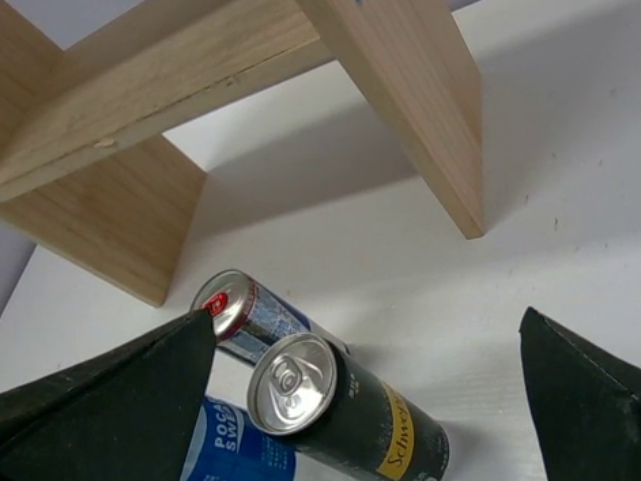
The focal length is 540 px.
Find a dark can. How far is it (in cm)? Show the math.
Position in the image: (310, 397)
Edge pixels: (326, 464), (374, 376)
Size in pixels = sqrt((374 - 326)**2 + (464 - 376)**2) = 100 px
Actual size ~ 5.0 cm
Distance = focal length * actual size / size in pixels = 540 * 5.0 / 100 = 27.0 cm
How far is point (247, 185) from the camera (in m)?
0.650
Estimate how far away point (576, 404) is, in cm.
10.4
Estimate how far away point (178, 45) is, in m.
0.393
